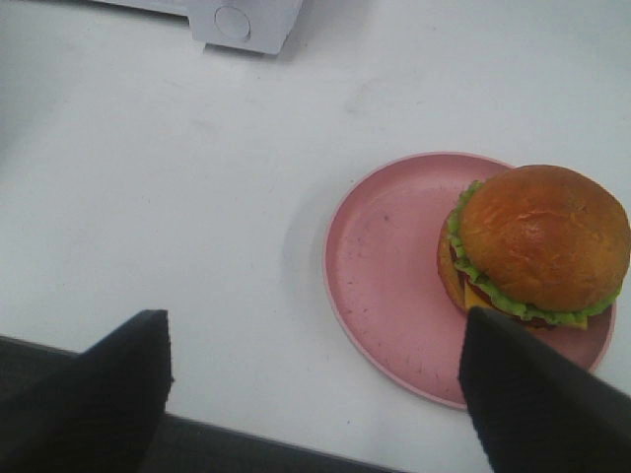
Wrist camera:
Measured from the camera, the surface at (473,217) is 31.3 cm away.
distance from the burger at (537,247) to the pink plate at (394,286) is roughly 12.0 cm
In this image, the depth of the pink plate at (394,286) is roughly 37.7 cm.
